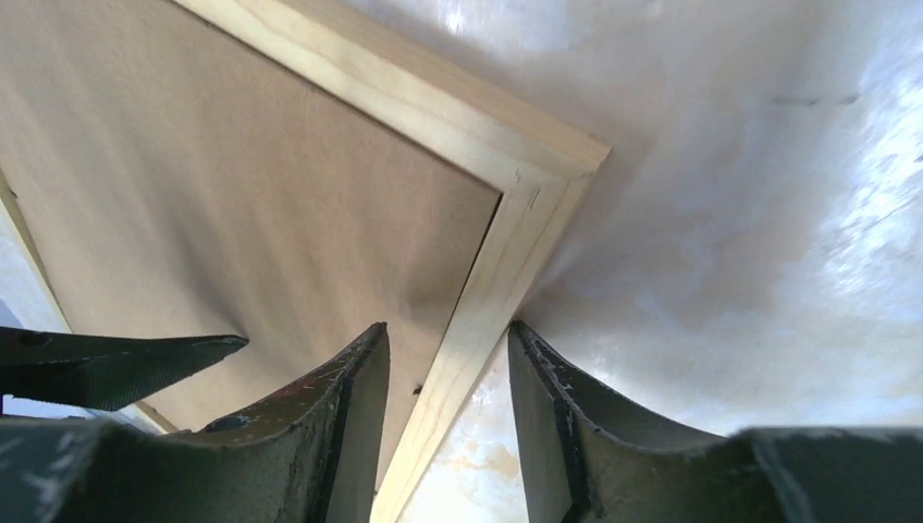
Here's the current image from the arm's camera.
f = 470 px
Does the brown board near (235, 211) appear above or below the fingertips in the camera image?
above

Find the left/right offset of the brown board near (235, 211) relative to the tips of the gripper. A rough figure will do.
left by 8 cm

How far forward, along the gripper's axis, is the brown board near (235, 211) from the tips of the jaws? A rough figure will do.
5 cm

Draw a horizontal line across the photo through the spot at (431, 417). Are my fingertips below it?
no

